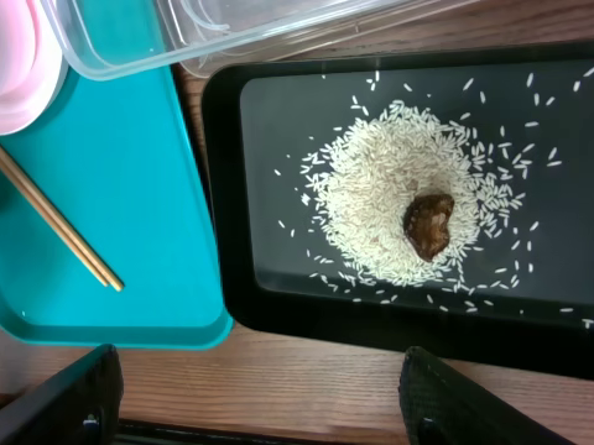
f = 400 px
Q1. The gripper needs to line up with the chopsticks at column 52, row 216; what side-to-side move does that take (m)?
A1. 0.193 meters to the left

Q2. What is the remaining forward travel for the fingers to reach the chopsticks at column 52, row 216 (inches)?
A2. about 10.4 inches

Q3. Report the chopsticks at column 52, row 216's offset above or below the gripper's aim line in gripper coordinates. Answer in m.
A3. 0.079 meters down

